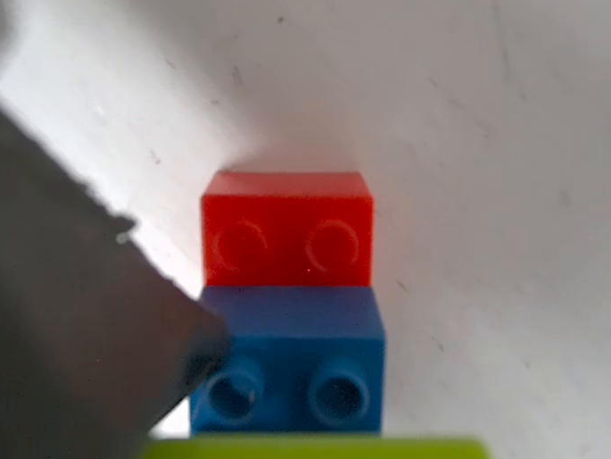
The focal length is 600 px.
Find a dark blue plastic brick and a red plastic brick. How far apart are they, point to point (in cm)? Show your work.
Dark blue plastic brick: pixel (301, 372), depth ≈ 9.3 cm
Red plastic brick: pixel (288, 228), depth ≈ 10.8 cm
Difference in the image plane ≈ 2.1 cm
Depth difference = 10.8 − 9.3 = 1.5 cm
Straight-line distance = √(difference in the image plane² + depth difference²) = √(2.1² + 1.5²) = 2.6 cm
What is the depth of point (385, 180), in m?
0.121
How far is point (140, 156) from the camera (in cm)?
12.0
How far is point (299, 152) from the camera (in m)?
0.120
